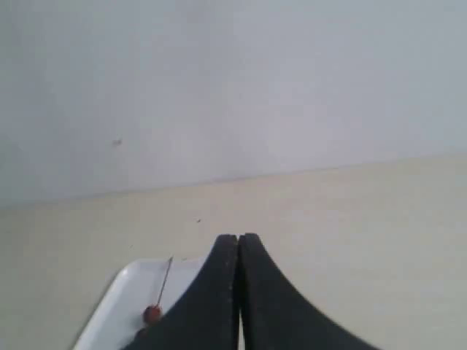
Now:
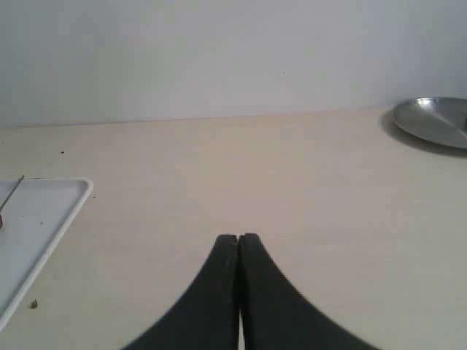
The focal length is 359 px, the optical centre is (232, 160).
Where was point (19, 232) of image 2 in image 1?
hidden
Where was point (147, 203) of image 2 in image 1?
hidden
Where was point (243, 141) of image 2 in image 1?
[378, 206]
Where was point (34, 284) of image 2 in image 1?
out of view
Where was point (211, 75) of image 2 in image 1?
[334, 133]
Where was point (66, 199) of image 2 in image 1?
hidden
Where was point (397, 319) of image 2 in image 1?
out of view
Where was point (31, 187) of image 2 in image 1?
[183, 271]
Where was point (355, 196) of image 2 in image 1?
out of view
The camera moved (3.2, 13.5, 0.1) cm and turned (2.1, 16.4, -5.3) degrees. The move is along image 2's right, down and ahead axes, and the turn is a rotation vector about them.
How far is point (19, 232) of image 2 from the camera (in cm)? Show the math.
Same point in image 1: hidden, so can't triangulate
Depth ≈ 41.0 cm
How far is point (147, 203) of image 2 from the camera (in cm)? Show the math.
Same point in image 1: hidden, so can't triangulate
Depth ≈ 45.2 cm
